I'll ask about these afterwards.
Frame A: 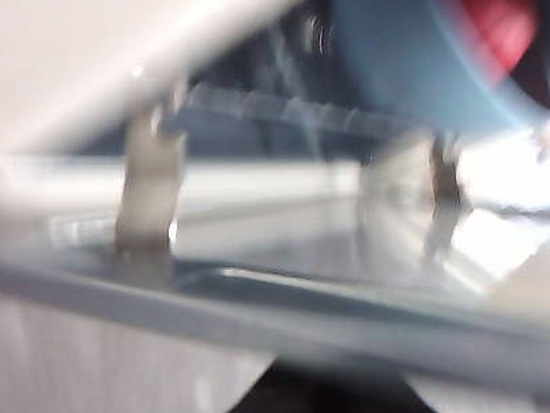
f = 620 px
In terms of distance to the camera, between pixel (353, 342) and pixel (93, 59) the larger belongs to pixel (93, 59).
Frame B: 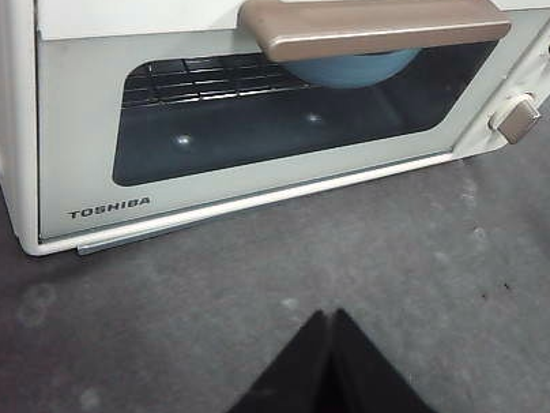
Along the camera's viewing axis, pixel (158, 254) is 15.3 in out.
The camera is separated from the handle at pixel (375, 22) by 10.1 in.
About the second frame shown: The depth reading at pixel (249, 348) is 14.5 in.
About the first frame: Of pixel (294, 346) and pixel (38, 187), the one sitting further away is pixel (38, 187).
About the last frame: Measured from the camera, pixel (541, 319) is 17.3 in away.
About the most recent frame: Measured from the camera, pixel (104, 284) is 14.5 in away.
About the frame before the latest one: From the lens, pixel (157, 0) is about 4.2 in away.
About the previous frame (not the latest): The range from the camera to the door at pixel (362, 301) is 4.0 in.
